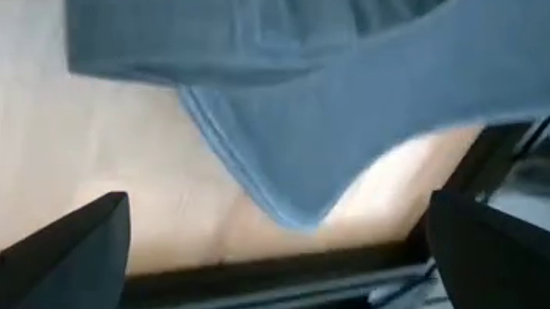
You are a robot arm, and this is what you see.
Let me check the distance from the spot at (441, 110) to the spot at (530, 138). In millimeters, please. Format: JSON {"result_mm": 92}
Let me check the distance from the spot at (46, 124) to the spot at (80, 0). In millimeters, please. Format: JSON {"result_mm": 81}
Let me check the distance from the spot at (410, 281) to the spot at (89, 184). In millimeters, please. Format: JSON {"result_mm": 226}
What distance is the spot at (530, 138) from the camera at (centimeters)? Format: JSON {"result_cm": 27.2}
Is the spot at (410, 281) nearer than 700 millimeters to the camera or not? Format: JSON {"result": true}
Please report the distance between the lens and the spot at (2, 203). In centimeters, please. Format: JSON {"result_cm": 17.0}
